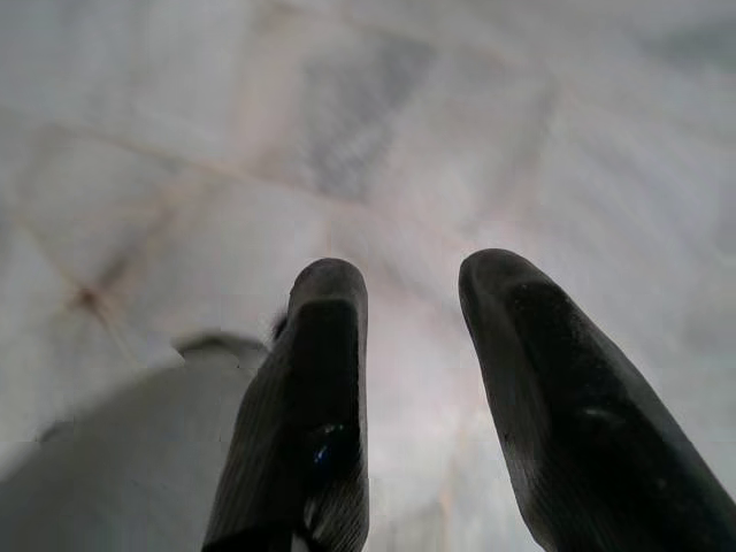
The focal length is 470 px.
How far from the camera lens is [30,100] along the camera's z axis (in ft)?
2.678

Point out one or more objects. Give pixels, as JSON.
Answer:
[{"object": "marble floor", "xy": [483, 128]}]

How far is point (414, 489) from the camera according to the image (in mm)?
624

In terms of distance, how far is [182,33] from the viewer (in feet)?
2.496

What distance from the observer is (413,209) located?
636mm

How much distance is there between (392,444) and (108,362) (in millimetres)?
398

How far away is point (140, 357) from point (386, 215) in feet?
1.257

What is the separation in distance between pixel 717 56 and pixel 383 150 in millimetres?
654

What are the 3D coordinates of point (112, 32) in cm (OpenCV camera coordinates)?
(-45.0, -42.1, 81.0)

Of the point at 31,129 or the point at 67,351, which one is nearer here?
the point at 67,351

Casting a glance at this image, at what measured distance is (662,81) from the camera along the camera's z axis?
0.795 meters

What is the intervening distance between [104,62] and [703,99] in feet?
3.432

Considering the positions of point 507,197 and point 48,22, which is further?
point 48,22

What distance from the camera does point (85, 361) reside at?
62.4 centimetres

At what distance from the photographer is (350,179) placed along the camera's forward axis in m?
0.638

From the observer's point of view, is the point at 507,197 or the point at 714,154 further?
the point at 714,154

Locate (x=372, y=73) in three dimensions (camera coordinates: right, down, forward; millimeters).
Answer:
(5, -281, 652)

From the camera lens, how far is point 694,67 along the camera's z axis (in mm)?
810
